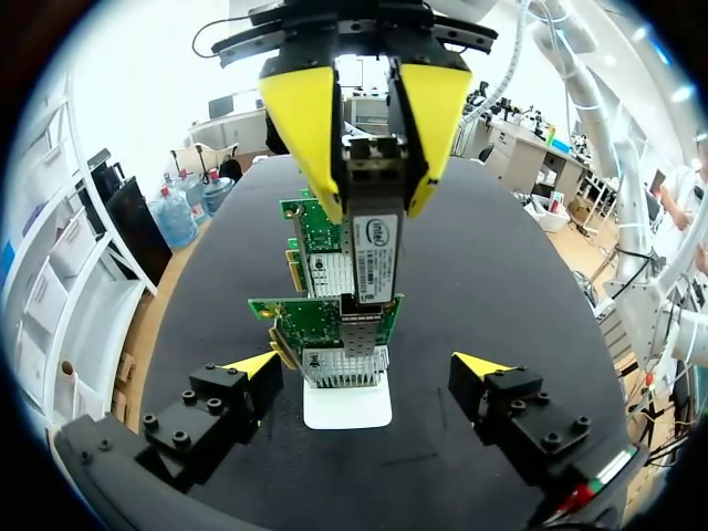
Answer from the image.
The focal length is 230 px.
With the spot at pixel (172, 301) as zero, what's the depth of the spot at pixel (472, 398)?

-17.2 cm

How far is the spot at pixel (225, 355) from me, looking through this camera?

21.1 cm

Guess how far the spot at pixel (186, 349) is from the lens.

20.7 cm

